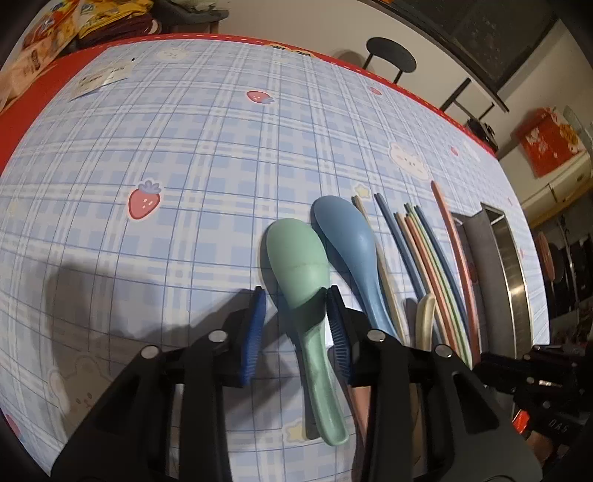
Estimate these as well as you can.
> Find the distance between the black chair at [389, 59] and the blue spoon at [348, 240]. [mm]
1040mm.
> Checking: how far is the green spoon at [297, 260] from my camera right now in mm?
126mm.
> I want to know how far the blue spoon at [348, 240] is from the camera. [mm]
149mm.
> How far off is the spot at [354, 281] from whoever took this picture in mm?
154mm.
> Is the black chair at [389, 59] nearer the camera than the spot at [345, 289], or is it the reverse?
The spot at [345, 289].
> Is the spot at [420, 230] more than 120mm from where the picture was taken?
Yes.
